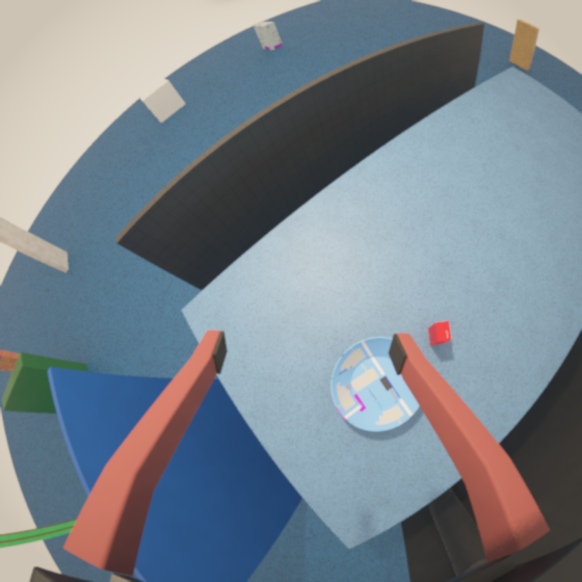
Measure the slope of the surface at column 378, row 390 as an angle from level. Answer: About 0 degrees
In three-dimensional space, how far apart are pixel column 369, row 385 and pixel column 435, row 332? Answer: About 13.4 cm
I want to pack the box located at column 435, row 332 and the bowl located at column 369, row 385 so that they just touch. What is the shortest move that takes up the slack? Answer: About 3.4 cm
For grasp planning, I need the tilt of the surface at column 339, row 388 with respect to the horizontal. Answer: About 51 degrees
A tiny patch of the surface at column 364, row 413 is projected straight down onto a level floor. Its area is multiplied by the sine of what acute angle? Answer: About 43 degrees
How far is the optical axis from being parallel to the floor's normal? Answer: About 24 degrees
